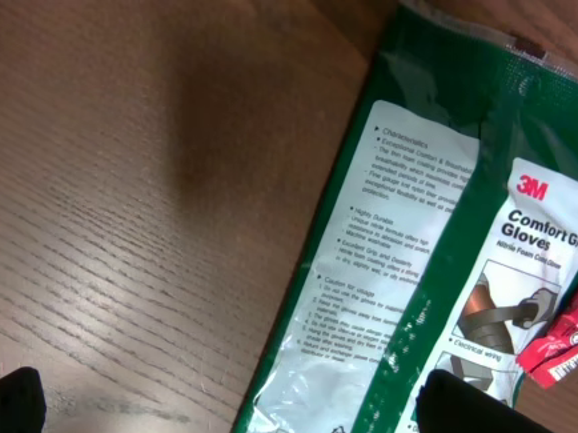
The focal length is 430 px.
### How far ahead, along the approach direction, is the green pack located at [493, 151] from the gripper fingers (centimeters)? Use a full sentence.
For the fingertips to be even with the green pack located at [493, 151], the arm must advance 11.6 cm.

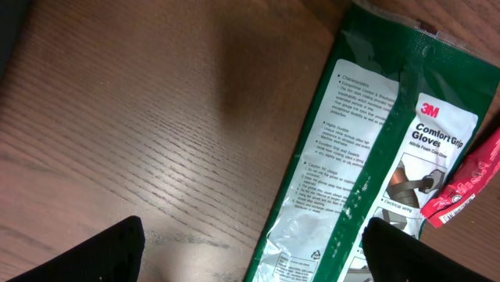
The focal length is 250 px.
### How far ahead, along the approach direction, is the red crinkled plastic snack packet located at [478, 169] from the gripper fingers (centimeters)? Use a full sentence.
For the fingertips to be even with the red crinkled plastic snack packet located at [478, 169], the arm must advance 10.1 cm.

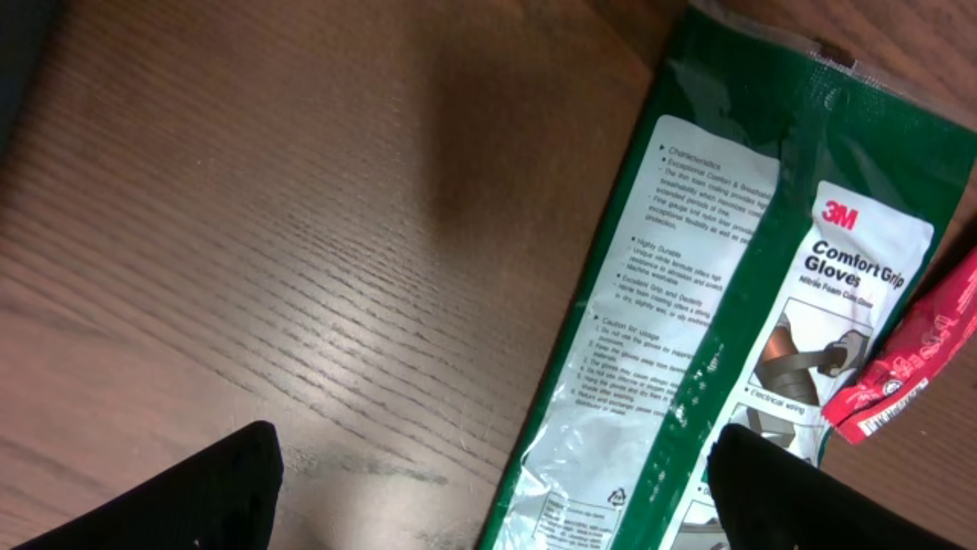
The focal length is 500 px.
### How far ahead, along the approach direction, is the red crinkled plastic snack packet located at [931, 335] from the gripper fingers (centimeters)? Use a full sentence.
For the fingertips to be even with the red crinkled plastic snack packet located at [931, 335], the arm must advance 10.0 cm.

